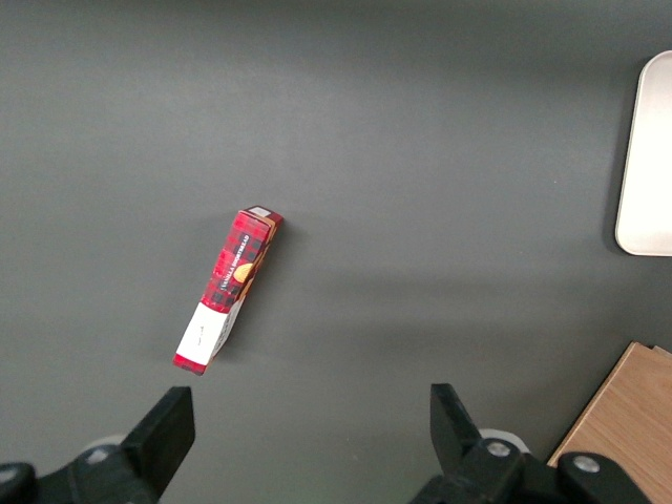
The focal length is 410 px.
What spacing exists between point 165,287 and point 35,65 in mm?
323

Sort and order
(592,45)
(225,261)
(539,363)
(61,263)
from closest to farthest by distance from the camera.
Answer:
(225,261) < (592,45) < (61,263) < (539,363)

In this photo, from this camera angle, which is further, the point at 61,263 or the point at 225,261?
the point at 61,263

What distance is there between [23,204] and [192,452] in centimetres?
44.0

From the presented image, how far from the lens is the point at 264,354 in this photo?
0.59 metres

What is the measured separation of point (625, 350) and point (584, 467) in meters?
0.63

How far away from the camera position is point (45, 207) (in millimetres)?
545

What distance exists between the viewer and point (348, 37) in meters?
0.51

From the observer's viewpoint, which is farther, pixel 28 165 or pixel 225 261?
pixel 28 165

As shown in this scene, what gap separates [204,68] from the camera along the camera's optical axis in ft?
1.70

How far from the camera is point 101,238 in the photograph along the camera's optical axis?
554mm

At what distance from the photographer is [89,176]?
539 mm

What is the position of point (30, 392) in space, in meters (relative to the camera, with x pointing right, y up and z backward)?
(-0.452, -0.198, -0.595)

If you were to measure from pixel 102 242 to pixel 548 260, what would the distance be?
0.62 metres

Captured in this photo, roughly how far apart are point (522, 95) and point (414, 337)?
359 millimetres

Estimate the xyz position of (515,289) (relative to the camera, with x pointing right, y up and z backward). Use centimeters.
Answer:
(25.1, -4.5, -57.8)

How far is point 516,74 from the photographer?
0.52 metres

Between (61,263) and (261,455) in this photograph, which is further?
(261,455)

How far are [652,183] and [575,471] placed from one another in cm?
61.6

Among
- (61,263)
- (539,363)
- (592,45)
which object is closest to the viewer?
(592,45)

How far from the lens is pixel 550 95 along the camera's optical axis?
0.53 meters

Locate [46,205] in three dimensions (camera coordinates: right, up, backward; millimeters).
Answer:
(-394, 70, -545)

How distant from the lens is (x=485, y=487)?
0.08 meters
